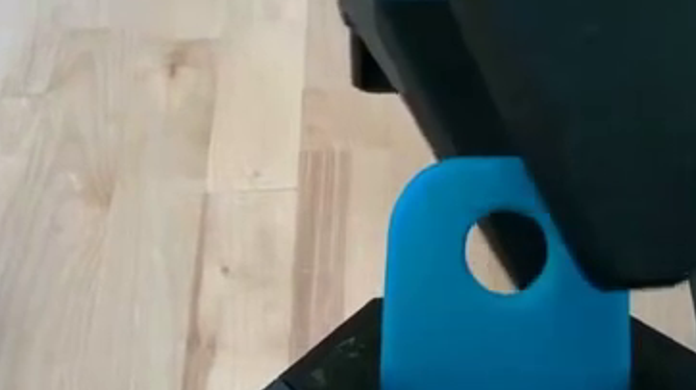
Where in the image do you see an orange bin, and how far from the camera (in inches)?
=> There isn't an orange bin in this view.
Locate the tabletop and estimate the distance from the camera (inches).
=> <64, 127>, 13.9 in
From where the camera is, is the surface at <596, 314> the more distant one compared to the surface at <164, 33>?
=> No.
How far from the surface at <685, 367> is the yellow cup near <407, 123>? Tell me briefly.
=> I don't see a yellow cup.
